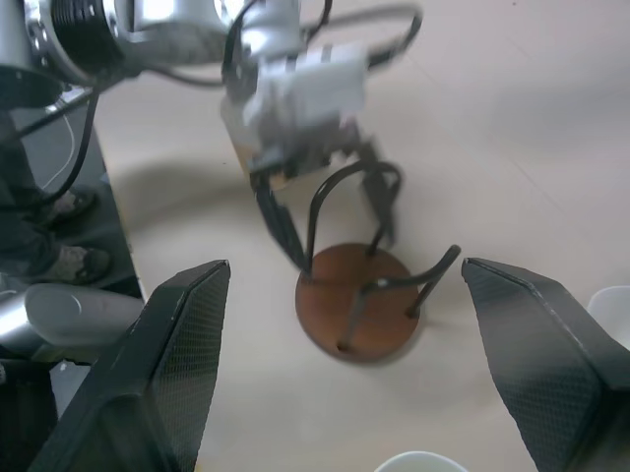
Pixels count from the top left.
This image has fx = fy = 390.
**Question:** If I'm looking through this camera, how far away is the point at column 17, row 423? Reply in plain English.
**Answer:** The camera is 354 mm from the point at column 17, row 423.

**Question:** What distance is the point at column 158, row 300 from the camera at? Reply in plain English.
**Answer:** It's about 74 mm away.

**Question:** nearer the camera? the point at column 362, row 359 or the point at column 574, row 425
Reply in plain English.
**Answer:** The point at column 574, row 425 is closer to the camera.

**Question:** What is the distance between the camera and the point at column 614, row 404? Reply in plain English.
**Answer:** Roughly 59 mm from the viewpoint.

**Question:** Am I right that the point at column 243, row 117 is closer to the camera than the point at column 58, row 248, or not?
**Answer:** Yes

